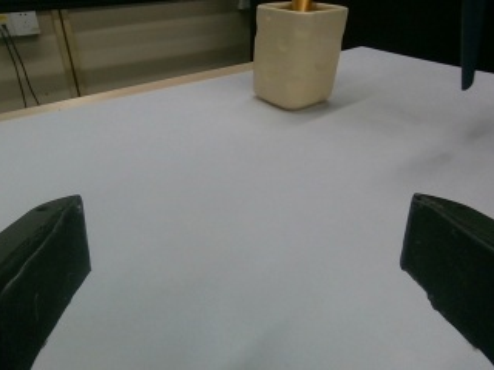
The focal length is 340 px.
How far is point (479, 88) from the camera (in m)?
0.470
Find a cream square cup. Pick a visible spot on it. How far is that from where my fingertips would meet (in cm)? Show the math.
Where the fingertips would meet: pixel (240, 207), depth ≈ 11.4 cm
Cream square cup: pixel (300, 50), depth ≈ 35.9 cm
Ahead = object depth − fingertip depth = 35.9 − 11.4 = 24.5 cm
Right of the fingertips ≈ 8.5 cm
Down from the fingertips ≈ -15.3 cm
Total distance = √(ahead² + right² + down²) = √(24.5² + 8.5² + (-15.3)²) = 30.1 cm
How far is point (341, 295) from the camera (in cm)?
18.8
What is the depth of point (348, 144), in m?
0.336
